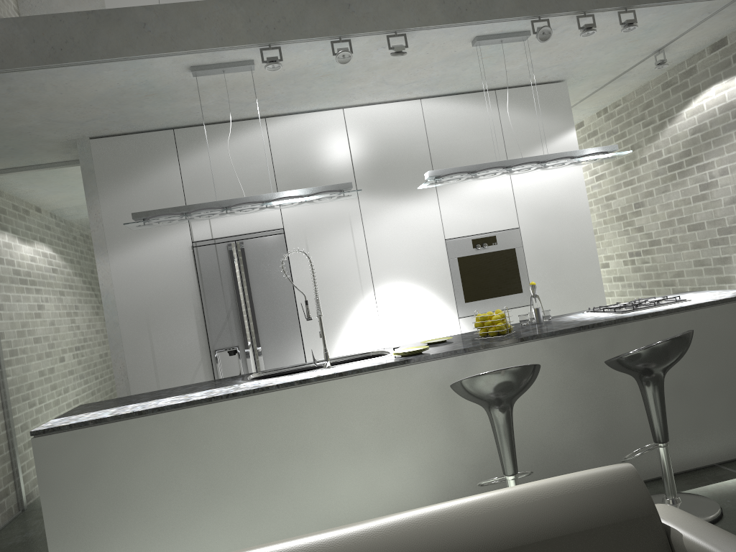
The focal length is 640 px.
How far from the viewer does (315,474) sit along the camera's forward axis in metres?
3.44

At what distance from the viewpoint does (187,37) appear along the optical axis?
3844 mm

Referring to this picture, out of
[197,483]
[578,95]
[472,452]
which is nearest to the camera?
[197,483]

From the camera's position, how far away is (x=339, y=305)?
5.42 m

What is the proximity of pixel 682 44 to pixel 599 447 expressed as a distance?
3664mm

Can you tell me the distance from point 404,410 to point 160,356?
2488 millimetres

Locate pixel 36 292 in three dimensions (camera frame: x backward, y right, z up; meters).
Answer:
(-5.64, -2.94, -0.15)

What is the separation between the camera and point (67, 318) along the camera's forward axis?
568cm

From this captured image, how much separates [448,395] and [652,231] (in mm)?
4255

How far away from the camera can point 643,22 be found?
471 centimetres

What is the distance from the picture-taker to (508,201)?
18.7 feet

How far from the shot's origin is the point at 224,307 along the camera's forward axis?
523cm

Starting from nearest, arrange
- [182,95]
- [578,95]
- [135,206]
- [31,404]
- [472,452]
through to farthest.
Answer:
1. [472,452]
2. [182,95]
3. [135,206]
4. [31,404]
5. [578,95]

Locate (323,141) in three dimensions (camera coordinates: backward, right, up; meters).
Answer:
(-5.47, -0.39, 1.16)

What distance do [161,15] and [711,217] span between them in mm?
4964

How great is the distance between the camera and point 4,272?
561 centimetres

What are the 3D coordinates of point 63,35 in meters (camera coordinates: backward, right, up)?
(-3.73, -1.78, 1.41)

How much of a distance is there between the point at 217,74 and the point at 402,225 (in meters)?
2.06

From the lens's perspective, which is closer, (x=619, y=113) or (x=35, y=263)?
(x=35, y=263)

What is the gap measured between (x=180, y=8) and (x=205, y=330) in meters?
2.50

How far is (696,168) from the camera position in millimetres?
5956

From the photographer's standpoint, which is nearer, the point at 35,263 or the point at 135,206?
the point at 135,206
